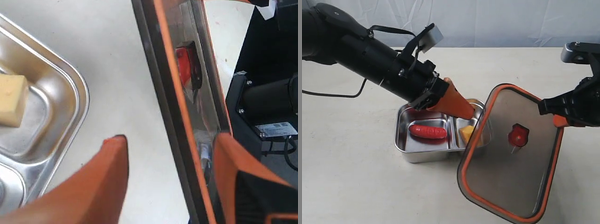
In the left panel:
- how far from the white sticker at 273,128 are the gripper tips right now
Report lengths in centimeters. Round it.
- approx. 39cm
